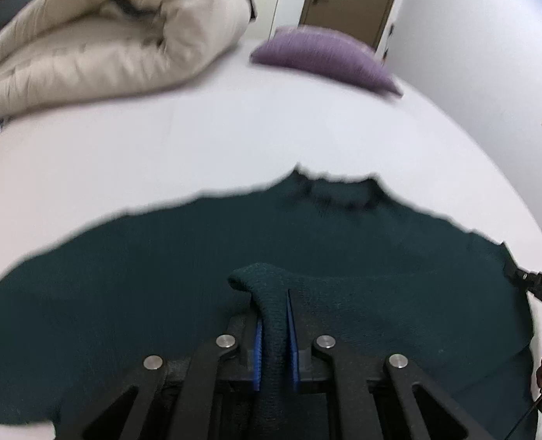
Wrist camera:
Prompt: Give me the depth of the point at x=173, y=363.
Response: About 2.6 in

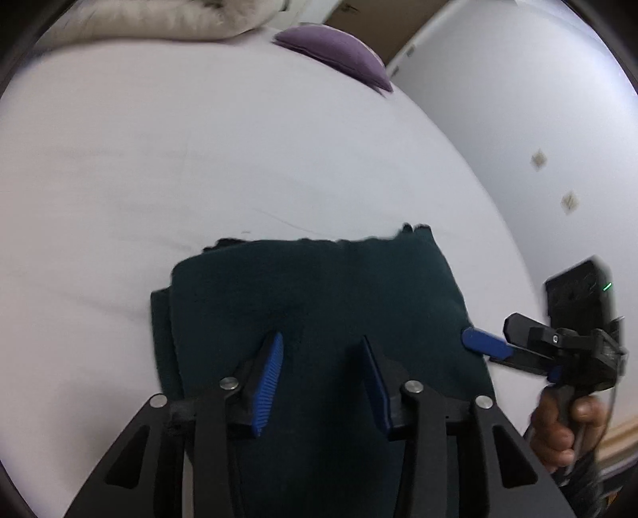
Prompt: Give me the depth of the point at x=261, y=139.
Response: About 8.4 in

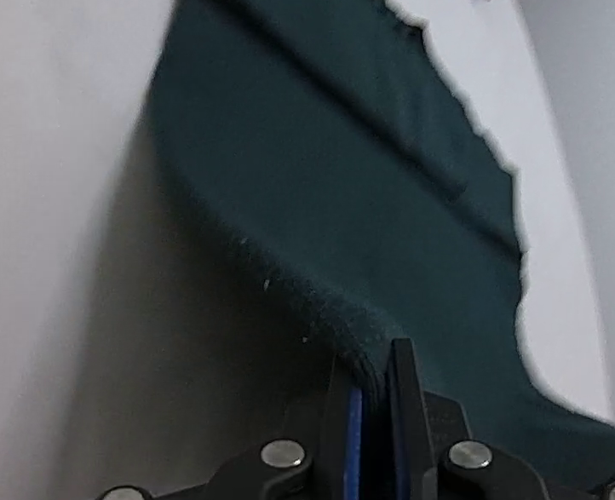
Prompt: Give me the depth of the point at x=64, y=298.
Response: About 7.4 in

